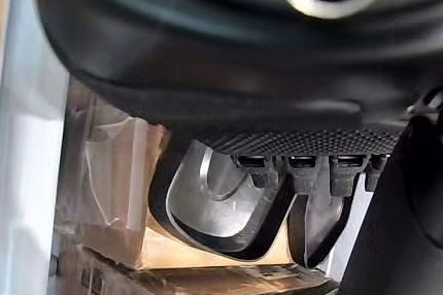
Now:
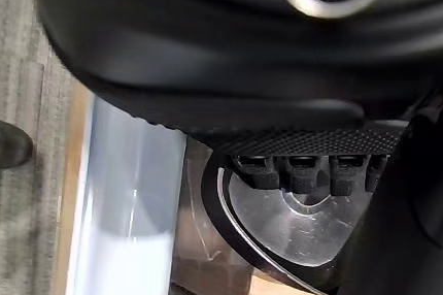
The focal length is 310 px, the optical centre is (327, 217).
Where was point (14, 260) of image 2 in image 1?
out of view
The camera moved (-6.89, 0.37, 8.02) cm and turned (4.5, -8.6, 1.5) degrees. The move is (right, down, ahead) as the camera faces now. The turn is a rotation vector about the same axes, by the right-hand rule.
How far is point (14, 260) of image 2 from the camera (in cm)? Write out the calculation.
In image 1: out of view, so can't triangulate
Estimated depth ≈ 55.8 cm
